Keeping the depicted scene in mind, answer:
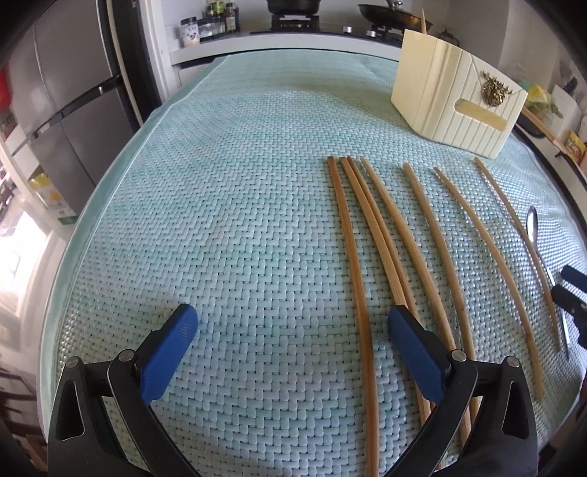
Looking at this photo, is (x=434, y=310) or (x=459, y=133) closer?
(x=434, y=310)

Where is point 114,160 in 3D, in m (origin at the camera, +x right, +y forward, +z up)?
(-0.220, 0.204, 0.102)

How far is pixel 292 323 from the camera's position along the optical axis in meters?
0.111

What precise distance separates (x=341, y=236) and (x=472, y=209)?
126 millimetres

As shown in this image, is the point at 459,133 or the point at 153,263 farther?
the point at 459,133

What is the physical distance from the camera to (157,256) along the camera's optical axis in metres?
0.131

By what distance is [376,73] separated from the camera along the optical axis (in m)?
0.387

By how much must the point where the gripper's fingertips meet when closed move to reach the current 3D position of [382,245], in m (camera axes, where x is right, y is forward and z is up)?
(0.057, 0.002, 0.033)

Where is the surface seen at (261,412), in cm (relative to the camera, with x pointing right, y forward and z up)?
(-1.4, 8.5, -8.0)

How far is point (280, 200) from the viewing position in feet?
0.514

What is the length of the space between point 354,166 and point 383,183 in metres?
0.028

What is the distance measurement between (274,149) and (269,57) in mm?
459

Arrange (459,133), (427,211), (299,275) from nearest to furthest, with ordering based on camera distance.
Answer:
1. (299,275)
2. (427,211)
3. (459,133)

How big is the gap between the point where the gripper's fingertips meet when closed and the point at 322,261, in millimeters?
30

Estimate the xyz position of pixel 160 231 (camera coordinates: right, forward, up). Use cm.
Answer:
(-9.4, 14.3, 0.8)

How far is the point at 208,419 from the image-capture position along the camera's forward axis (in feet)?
0.268

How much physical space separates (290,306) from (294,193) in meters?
0.082

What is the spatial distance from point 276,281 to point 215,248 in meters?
0.045

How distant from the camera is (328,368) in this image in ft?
0.321

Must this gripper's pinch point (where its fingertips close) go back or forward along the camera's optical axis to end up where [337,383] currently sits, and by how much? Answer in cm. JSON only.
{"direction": "back", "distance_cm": 3.7}

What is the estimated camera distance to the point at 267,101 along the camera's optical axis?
0.832ft

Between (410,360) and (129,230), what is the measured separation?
0.652 ft

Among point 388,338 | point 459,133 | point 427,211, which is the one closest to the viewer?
point 388,338

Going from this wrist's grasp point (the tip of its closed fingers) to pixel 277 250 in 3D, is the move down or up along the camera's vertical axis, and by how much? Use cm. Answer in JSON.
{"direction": "up", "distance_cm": 3.0}

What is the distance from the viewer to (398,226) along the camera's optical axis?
141 mm

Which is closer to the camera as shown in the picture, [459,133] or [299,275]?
[299,275]

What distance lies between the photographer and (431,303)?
112 mm
